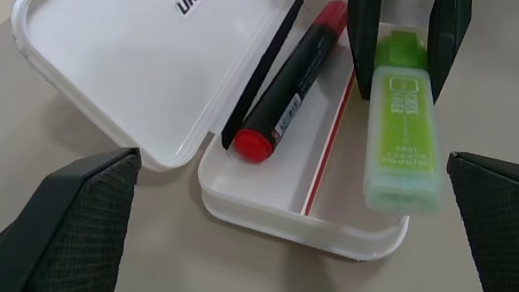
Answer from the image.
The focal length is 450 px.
- teleop here, will the red marker fit between the pads at 3.2 cm open?
= yes
- What distance is the thin red divider strip from the camera at? [centimetres]
= 21.0
